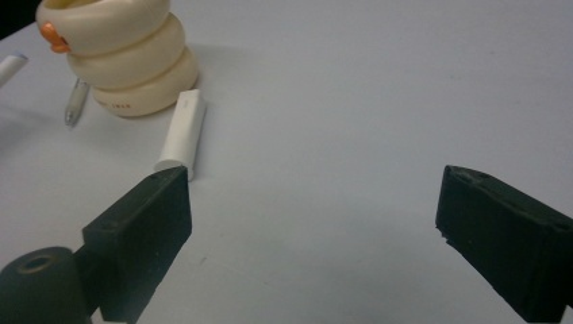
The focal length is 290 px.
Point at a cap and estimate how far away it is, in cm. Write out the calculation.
Position in the image: (183, 131)
Endpoints: (169, 128), (199, 136)
Apparent span = sqrt((199 - 169)**2 + (136 - 128)**2) = 31 px
True span ~ 2.3 cm
Distance from the camera = focal length * true span / apparent span = 290 * 2.3 / 31 = 21.5 cm
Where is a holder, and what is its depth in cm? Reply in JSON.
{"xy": [123, 61], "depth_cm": 23.0}
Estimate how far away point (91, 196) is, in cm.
22.4
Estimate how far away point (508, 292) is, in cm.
7.0
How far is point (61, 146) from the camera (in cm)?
26.9
